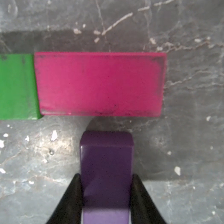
**The gripper should point straight at the purple block at <106, 153>. How far must it move in each in-plane direction?**
0.2 cm left / 2.8 cm up

